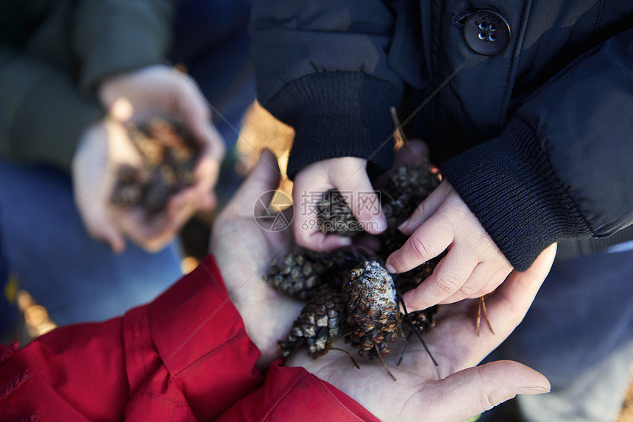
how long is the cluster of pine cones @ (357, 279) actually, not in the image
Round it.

The actual length of the cluster of pine cones @ (357, 279) is close to 15 cm.

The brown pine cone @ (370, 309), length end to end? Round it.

The object referred to as the brown pine cone @ (370, 309) is roughly 6 cm long.

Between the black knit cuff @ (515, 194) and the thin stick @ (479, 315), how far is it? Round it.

The thin stick @ (479, 315) and the black knit cuff @ (515, 194) sit about 8 cm from each other.

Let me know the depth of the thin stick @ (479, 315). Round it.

From where the picture was taken, the thin stick @ (479, 315) is about 30 cm away.

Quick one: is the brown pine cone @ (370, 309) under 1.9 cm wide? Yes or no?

No.

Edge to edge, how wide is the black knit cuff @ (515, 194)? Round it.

The true width of the black knit cuff @ (515, 194) is 7 cm.

